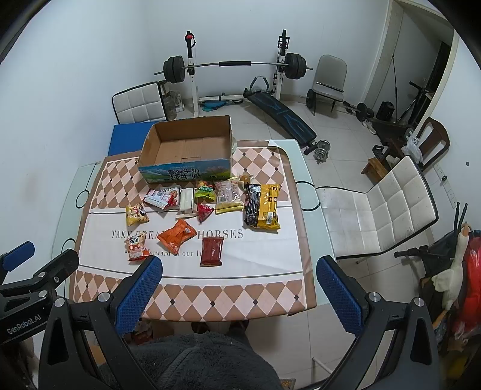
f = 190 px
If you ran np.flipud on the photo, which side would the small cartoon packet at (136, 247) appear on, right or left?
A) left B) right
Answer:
A
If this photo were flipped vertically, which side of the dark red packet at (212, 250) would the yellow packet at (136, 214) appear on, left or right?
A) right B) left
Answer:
B
